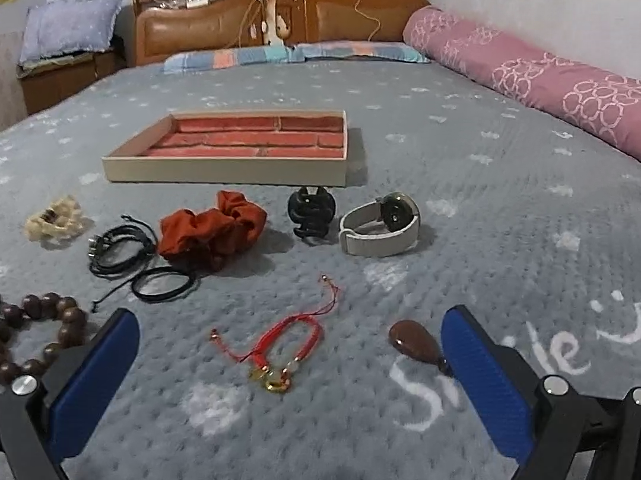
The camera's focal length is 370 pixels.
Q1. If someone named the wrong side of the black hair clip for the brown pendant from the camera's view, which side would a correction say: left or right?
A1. right

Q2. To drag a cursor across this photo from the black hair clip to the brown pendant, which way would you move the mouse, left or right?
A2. right

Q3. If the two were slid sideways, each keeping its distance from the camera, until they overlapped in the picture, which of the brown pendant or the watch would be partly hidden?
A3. the watch

